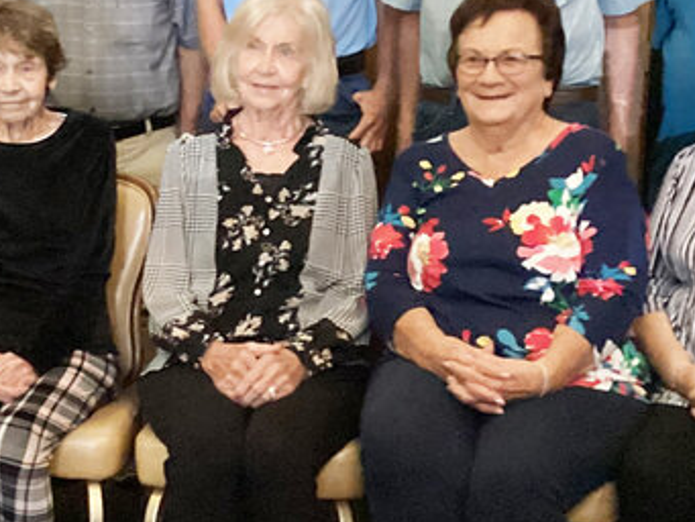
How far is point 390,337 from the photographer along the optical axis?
247cm

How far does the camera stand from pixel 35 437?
2.43 meters

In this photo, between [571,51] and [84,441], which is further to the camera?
[571,51]

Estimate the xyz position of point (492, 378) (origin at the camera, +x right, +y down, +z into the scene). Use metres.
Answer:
(0.23, 0.19, 2.34)

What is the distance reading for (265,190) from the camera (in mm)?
2548

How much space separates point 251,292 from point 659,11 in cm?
109

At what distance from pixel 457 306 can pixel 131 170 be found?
0.85 metres

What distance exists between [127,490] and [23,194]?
45.7 inches

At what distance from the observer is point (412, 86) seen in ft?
10.1

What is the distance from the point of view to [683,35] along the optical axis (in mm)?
2942

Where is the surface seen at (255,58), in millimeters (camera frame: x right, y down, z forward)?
(-162, -358, 2523)

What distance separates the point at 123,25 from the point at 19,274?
2.51 feet

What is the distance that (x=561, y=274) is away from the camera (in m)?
2.40

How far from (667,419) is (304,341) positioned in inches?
23.9

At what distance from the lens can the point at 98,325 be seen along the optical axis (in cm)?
262

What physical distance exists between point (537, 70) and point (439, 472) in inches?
27.0

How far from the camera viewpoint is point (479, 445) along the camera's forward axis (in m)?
2.31

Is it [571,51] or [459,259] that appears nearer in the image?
[459,259]

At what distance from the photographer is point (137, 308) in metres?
2.72

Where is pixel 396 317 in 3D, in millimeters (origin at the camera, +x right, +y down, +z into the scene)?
(80, 94, 2451)
